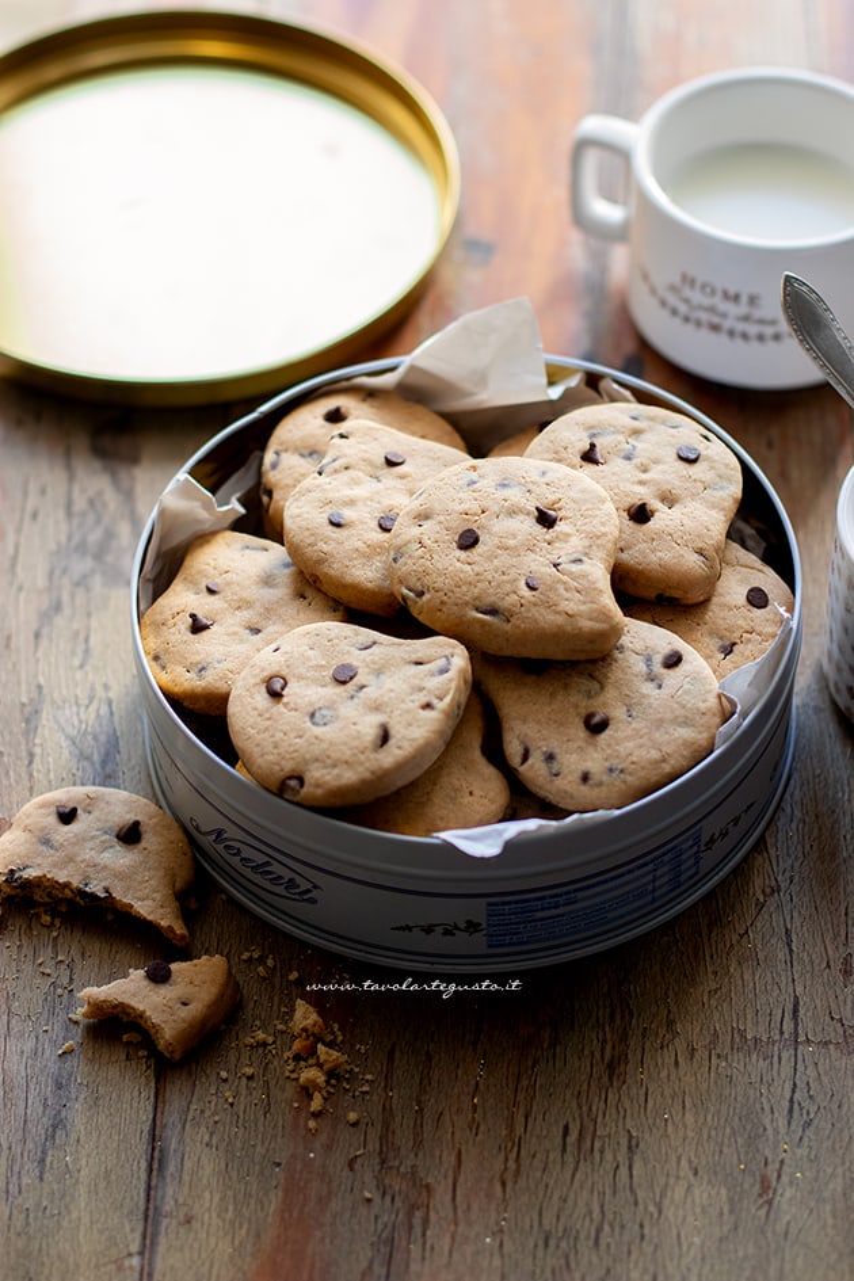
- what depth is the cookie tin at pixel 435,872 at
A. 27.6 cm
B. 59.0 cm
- B. 59.0 cm
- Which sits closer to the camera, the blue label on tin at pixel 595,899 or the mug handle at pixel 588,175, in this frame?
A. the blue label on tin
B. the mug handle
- A. the blue label on tin
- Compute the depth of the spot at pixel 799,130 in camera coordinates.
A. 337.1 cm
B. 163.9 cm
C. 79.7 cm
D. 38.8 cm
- C. 79.7 cm
